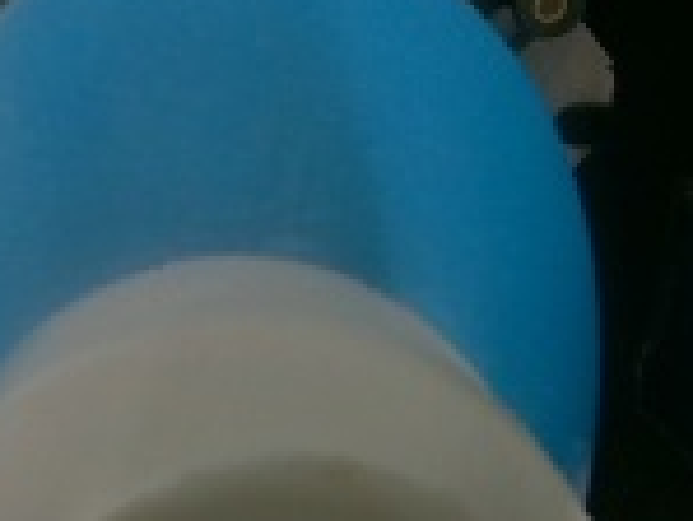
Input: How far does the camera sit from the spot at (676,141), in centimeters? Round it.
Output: 52 cm.
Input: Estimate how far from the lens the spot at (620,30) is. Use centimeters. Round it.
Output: 55 cm.
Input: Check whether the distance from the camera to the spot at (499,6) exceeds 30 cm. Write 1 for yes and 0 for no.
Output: 0
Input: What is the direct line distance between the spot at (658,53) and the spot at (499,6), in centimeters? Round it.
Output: 39 cm.
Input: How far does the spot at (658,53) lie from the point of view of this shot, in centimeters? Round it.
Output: 52 cm.
